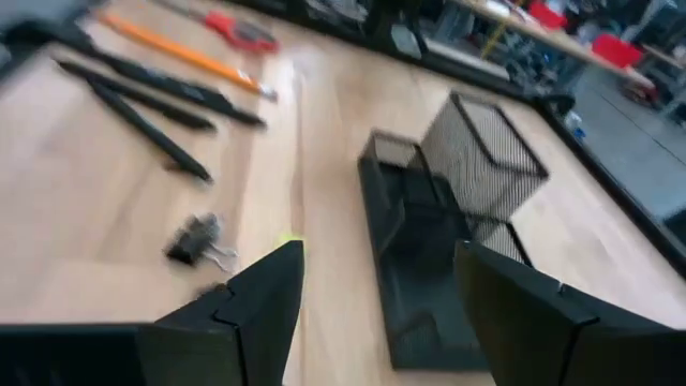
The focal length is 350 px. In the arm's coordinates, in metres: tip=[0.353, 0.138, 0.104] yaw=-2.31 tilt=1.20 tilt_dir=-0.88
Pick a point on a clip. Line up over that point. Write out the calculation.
Clip: at (197, 241)
Spot straight below the gripper: (290, 383)
Error right in the picture: about -0.070 m
Error up in the picture: about 0.069 m
Picture right, in the arm's axes = (cos(yaw), sin(yaw)) = (cos(-2.31), sin(-2.31)) = (-0.674, -0.739)
Picture up, in the arm's axes = (-sin(yaw), cos(yaw)) = (0.739, -0.674)
Move = error right * picture right + error up * picture up = -0.070 * (-0.674, -0.739) + 0.069 * (0.739, -0.674) = (0.098, 0.005) m
New position = tip + move = (0.353, 0.138) + (0.098, 0.005) = (0.451, 0.143) m
Length of the move = sqrt(0.098^2 + 0.005^2) = 0.098 m
Lined up before the move (within 0.02 m)? 0.098 >= 0.02, so no
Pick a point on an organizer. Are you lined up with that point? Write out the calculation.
Organizer: at (440, 214)
Spot straight below the gripper: (290, 383)
Error right in the picture: about 0.093 m
Error up in the picture: about 0.116 m
Picture right, in the arm's axes = (cos(yaw), sin(yaw)) = (cos(-2.31), sin(-2.31)) = (-0.674, -0.739)
Picture up, in the arm's axes = (-sin(yaw), cos(yaw)) = (0.739, -0.674)
Move = error right * picture right + error up * picture up = 0.093 * (-0.674, -0.739) + 0.116 * (0.739, -0.674) = (0.023, -0.147) m
New position = tip + move = (0.353, 0.138) + (0.023, -0.147) = (0.376, -0.009) m
Length of the move = sqrt(0.023^2 + (-0.147)^2) = 0.149 m
Lined up (within 0.02 m)? 0.149 >= 0.02, so no
